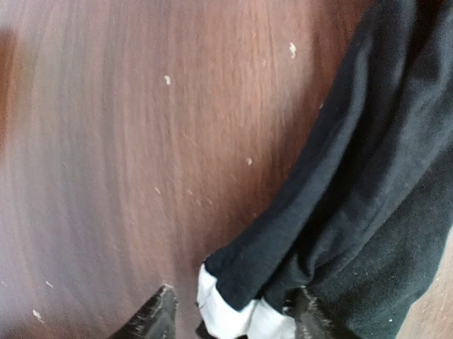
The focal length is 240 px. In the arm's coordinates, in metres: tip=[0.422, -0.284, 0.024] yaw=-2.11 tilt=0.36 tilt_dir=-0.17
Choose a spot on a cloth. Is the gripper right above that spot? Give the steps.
Cloth: at (354, 229)
Spot straight below the gripper: (235, 299)
Offset right in the image ≈ 0.046 m
Offset up in the image ≈ 0.034 m
Image right, in the arm's axes = (cos(yaw), sin(yaw)) = (cos(-2.11), sin(-2.11)) = (-0.513, -0.858)
Image up, in the arm's axes = (-sin(yaw), cos(yaw)) = (0.858, -0.513)
Move = offset right * image right + offset up * image up = 0.046 * (-0.513, -0.858) + 0.034 * (0.858, -0.513) = (0.006, -0.057) m
Goal = tip + move = (0.422, -0.284) + (0.006, -0.057) = (0.428, -0.341) m
Distance to move = sqrt(0.006^2 + (-0.057)^2) = 0.057 m
Lined up (within 0.02 m)? 0.057 >= 0.02, so no
